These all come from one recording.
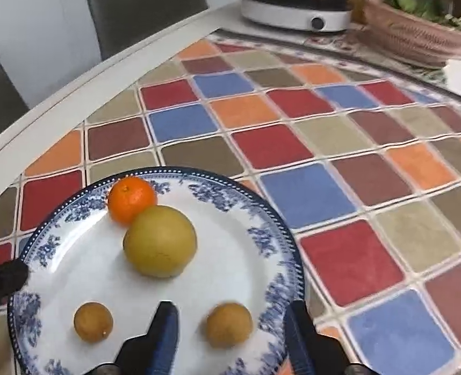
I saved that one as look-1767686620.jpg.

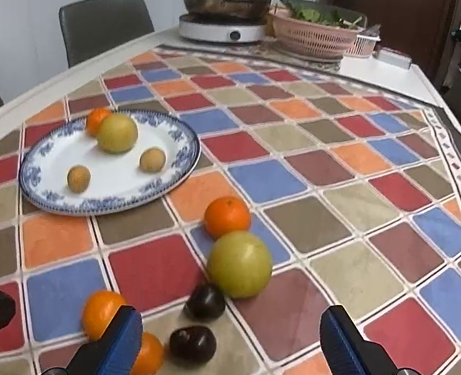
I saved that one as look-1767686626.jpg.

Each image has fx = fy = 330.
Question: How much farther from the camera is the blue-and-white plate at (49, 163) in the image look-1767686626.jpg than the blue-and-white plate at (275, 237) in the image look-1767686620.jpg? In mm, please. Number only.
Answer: 117

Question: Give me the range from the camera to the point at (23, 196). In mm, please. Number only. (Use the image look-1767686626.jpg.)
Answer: 316

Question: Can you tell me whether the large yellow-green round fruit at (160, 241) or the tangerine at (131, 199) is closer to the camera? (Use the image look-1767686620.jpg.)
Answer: large yellow-green round fruit

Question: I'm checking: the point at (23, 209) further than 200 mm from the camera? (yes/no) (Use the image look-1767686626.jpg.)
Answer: yes

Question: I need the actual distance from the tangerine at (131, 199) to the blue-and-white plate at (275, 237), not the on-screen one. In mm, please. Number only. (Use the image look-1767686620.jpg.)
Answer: 111

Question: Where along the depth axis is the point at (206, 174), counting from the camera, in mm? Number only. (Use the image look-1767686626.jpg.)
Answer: 362

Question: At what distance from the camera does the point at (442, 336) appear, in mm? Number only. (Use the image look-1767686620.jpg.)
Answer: 188

